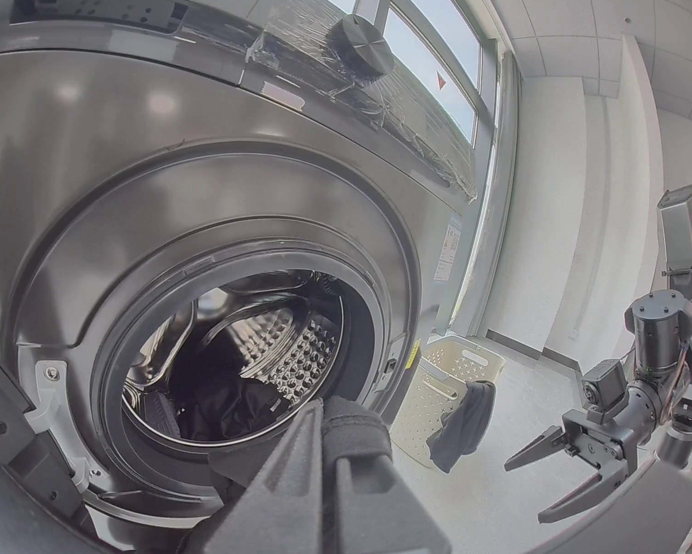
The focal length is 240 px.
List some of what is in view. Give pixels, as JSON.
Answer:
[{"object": "white wall", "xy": [561, 222]}]

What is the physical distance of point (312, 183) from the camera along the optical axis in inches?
6.96

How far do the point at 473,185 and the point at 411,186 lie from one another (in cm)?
17.5

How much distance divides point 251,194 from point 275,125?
49 millimetres

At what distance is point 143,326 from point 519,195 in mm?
2665

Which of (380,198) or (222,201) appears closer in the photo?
(222,201)

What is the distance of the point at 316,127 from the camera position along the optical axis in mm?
154

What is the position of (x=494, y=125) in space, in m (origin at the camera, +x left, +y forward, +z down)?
(-1.455, 1.855, -1.438)

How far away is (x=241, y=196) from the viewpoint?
144 millimetres

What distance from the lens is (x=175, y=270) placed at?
0.12 metres

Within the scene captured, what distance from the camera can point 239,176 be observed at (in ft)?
0.45

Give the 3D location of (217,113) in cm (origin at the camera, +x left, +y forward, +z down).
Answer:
(7.3, 10.9, -9.7)

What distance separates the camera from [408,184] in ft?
0.80

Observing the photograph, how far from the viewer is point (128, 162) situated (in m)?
0.09

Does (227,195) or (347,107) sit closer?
(227,195)

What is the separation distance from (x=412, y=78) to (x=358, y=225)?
0.18 metres

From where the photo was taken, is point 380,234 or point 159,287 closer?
point 159,287

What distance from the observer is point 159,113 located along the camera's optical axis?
0.290 feet
